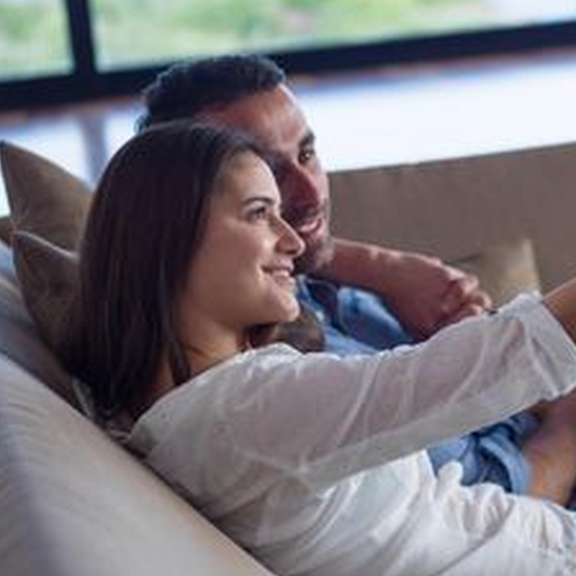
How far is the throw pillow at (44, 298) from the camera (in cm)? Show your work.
Edge pixels: (50, 241), (50, 348)
Actual size ≈ 11.0 cm
Apparent size = 348 − 241 = 107 px
Focal length ≈ 2160 px
Depth = focal length × actual size ÷ apparent size = 2160 × 11.0 ÷ 107 = 222.1 cm
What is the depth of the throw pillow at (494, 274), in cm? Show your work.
Edge pixels: (456, 266), (531, 240)
Actual size ≈ 10.2 cm
Apparent size = √((531 − 456)² + (266 − 240)²) = 79 px
Depth = focal length × actual size ÷ apparent size = 2160 × 10.2 ÷ 79 = 278.9 cm
